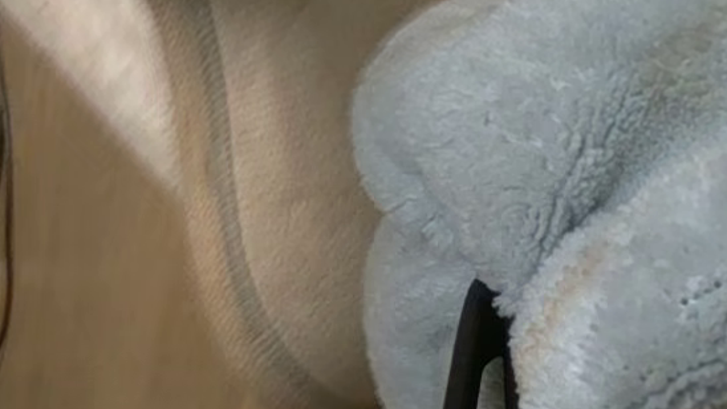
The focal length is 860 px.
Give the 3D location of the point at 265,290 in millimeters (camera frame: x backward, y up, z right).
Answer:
(-312, -31, -34)

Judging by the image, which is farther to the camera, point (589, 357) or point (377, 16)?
point (377, 16)

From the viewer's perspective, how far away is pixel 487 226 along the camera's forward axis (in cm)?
10.4

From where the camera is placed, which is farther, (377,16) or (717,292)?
(377,16)

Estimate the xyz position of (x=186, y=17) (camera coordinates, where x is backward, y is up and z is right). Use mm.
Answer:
(-315, 63, -59)

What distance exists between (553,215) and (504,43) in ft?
0.071

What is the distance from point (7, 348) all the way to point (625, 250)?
94.2cm

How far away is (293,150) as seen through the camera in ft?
0.957

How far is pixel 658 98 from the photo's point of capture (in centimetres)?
9.7

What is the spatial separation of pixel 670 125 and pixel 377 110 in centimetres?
3.9

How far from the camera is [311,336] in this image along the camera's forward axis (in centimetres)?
30.9

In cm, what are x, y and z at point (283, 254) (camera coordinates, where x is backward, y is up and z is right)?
(-30.4, -1.8, -2.7)

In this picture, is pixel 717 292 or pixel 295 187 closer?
pixel 717 292

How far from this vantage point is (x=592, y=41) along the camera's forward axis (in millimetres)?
99

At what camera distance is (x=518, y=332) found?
0.314 feet

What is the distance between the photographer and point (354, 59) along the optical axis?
0.866 feet

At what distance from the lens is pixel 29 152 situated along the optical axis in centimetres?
86.9

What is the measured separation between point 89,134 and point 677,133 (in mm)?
702

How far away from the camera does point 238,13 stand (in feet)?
0.980

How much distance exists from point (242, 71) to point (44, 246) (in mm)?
591
